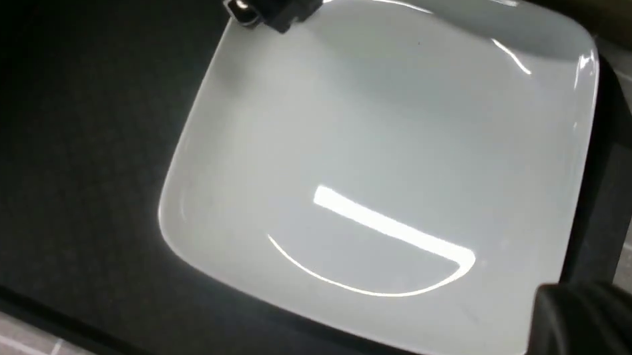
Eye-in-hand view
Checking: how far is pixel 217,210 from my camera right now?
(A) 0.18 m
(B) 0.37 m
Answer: B
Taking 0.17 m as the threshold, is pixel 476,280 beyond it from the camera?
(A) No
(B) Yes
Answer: B
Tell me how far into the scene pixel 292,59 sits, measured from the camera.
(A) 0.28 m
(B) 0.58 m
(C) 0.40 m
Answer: C
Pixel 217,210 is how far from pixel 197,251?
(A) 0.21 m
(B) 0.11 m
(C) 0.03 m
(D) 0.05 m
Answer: C
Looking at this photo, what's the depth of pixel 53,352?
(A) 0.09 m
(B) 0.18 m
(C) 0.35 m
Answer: C
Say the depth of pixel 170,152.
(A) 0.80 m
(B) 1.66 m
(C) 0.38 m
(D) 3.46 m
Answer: C
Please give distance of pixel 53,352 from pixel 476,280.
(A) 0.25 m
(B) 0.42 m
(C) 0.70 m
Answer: A
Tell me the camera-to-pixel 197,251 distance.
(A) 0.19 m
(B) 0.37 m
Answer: B
